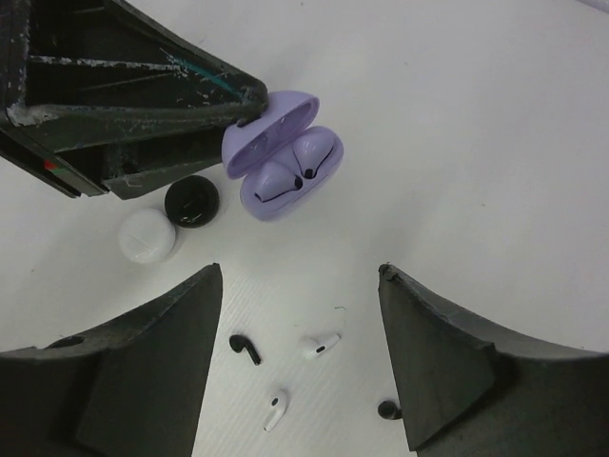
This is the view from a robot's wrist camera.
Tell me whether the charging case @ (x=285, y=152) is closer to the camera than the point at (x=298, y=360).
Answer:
Yep
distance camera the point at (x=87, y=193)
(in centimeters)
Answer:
About 16.5 centimeters
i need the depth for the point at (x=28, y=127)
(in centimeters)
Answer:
About 11.7 centimeters
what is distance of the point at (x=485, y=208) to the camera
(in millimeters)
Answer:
About 327 millimeters
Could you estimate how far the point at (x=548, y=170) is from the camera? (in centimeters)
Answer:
About 33.2 centimeters
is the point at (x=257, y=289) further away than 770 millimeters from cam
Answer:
Nope
